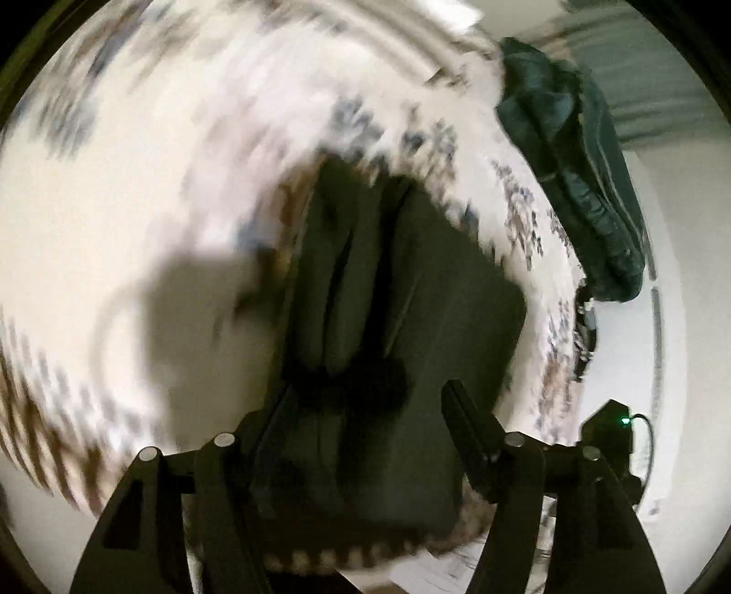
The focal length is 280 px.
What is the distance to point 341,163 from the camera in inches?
9.45

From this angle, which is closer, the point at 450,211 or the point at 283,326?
the point at 283,326

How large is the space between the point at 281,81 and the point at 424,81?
0.923ft

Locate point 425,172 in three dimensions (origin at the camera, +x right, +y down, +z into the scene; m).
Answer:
(0.072, -0.175, 0.315)

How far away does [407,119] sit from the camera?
0.309m

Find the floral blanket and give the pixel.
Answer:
(136,206)

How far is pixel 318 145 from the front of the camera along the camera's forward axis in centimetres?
22.7

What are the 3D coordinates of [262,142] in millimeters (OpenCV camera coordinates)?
(-90, -144, 194)

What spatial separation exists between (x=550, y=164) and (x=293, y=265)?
67.7 cm

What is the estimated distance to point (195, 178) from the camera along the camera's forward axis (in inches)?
6.34

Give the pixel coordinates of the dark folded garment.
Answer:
(402,320)

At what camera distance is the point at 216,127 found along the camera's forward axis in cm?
16.7

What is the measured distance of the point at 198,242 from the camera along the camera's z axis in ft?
0.543

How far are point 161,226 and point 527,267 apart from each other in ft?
1.829

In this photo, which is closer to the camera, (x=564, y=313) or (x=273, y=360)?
(x=273, y=360)

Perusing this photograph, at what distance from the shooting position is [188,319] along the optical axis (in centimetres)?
16.0

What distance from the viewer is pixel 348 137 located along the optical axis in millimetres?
249

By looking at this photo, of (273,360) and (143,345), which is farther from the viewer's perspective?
(273,360)

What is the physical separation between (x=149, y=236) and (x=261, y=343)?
115 millimetres
